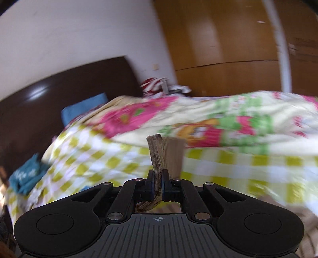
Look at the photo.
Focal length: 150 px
Give the depth of the spot at 268,183 relative to the camera. (Unit: mm) Just the number.

299

Tell me the distance from the camera to the dark headboard located at 59,89. (Unit: mm) Just the number.

874

Please tell me the depth of the checked quilt located at 119,159 as seen from the camera. (Unit: mm) Just the number.

637

